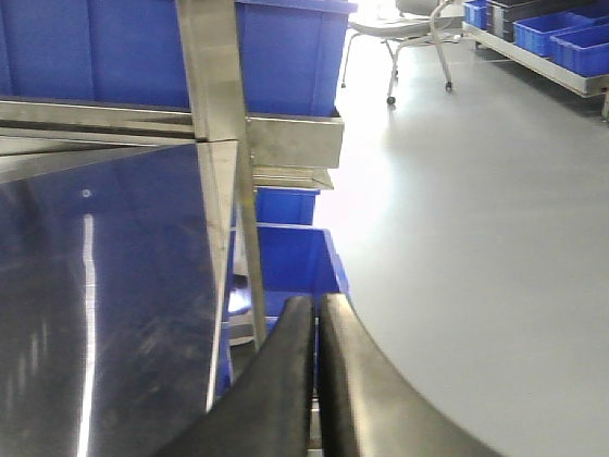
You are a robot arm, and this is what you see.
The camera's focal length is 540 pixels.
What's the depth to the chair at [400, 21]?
3.396 m

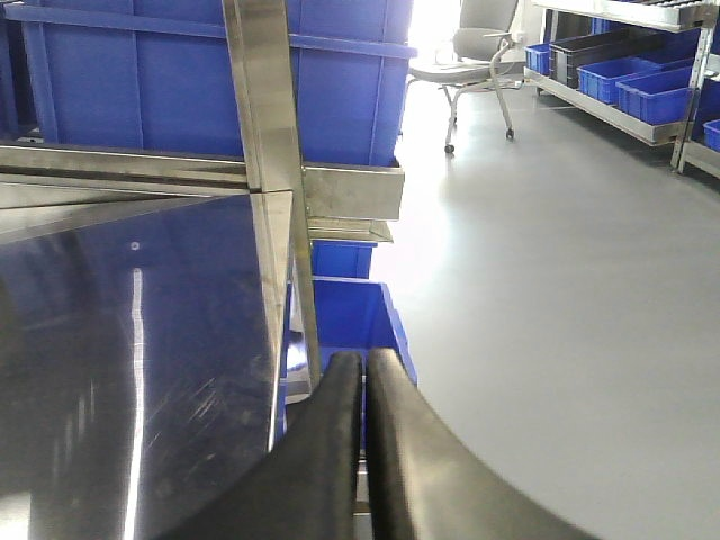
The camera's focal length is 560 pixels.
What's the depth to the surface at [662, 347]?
1.644 m

